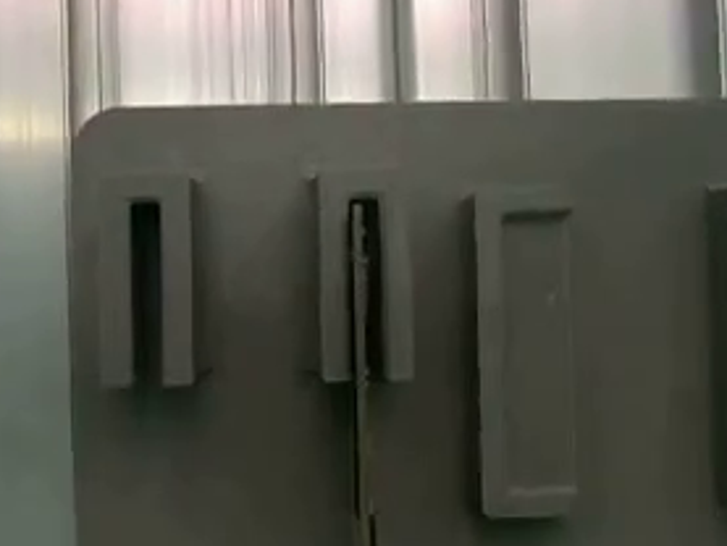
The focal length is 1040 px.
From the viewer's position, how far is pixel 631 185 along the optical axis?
0.649 feet

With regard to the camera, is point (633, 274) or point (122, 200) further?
point (633, 274)

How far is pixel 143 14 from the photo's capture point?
0.197 m

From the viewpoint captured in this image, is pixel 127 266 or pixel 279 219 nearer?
pixel 127 266

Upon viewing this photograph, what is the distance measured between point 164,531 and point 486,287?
74 millimetres

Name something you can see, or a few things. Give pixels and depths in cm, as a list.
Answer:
- small slotted holder (334, 279): 18.0 cm

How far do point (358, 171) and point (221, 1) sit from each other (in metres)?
0.050

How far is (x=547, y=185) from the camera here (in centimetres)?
19.5

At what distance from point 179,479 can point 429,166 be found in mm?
74

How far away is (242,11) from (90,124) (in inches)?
1.46

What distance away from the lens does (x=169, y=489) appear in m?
0.191

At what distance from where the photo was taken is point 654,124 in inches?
7.83

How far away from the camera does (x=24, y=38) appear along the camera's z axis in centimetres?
19.6

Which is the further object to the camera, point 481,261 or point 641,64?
point 641,64

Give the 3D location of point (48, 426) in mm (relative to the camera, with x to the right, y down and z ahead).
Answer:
(-60, 29, 195)

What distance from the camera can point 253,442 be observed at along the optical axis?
0.192m

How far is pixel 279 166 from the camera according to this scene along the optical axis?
0.627 ft

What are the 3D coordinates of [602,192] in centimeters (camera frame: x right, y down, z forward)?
(4.4, -1.5, 19.7)
